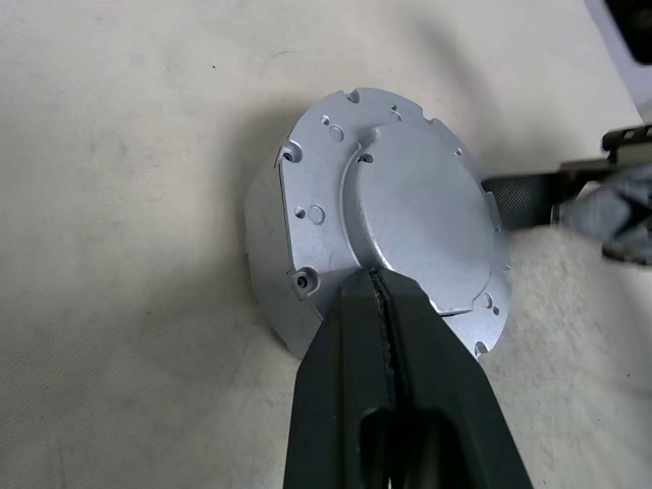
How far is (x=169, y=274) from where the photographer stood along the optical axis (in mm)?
110

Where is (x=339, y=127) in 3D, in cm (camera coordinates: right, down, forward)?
(0.4, -3.5, 11.6)

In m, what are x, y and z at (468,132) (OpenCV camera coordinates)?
(0.079, -0.063, 0.221)

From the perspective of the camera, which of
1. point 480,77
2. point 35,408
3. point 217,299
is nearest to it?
point 35,408

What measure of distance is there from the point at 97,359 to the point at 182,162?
61 mm

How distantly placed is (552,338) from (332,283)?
16.1 cm

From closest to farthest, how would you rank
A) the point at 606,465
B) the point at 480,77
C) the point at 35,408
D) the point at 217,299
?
the point at 35,408
the point at 217,299
the point at 606,465
the point at 480,77

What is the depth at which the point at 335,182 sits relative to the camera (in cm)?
10.8

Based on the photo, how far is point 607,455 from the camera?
193 mm

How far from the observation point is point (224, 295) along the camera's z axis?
0.117 m

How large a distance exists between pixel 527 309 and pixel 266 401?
148 millimetres

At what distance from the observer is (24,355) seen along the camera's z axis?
0.286ft

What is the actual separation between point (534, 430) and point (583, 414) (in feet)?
0.142

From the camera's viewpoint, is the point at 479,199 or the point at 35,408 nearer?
the point at 35,408

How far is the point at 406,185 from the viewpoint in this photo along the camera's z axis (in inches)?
4.66

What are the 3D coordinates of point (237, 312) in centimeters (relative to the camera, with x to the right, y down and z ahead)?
(-2.6, 1.9, 11.8)

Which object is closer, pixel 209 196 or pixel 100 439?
pixel 100 439

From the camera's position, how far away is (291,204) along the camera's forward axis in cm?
9.8

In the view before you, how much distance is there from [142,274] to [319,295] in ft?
0.162

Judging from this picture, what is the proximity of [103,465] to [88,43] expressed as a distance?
11.7 cm

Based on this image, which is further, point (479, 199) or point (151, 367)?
point (479, 199)

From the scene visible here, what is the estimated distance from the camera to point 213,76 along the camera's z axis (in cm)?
14.2

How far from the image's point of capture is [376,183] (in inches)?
4.38
